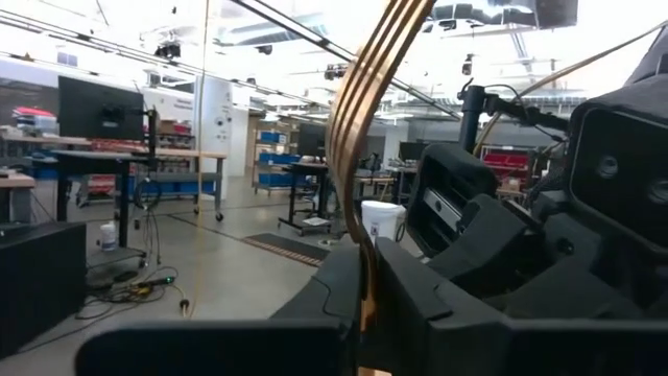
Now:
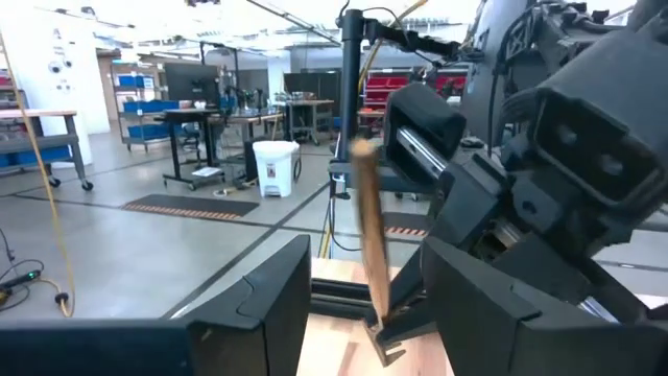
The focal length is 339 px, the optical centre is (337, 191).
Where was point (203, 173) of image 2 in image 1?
[312, 222]
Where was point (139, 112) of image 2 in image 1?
[270, 162]
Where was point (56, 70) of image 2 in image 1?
[220, 123]
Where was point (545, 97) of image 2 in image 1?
moved
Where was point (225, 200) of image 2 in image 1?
[327, 249]
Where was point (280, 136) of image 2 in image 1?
[388, 198]
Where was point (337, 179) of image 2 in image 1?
hidden
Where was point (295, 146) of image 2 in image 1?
[402, 210]
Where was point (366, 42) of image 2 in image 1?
[486, 116]
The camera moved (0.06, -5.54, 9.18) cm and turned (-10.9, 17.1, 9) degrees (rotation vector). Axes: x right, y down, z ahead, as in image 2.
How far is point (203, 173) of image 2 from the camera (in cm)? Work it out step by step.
Same point in image 1: (312, 222)
Lens distortion: small
Without the rotation = (312, 222) rotated by (10.9, -17.1, -9) degrees = (205, 169)
Parallax in y = 169 - 173 = -4 px, too small to triangulate
Estimated depth ≈ 430.3 cm
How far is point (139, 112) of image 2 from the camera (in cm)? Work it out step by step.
Same point in image 1: (270, 162)
Lens distortion: small
Without the rotation = (270, 162) rotated by (10.9, -17.1, -9) degrees = (140, 109)
Parallax in y = 109 - 112 = -3 px, too small to triangulate
Estimated depth ≈ 492.5 cm
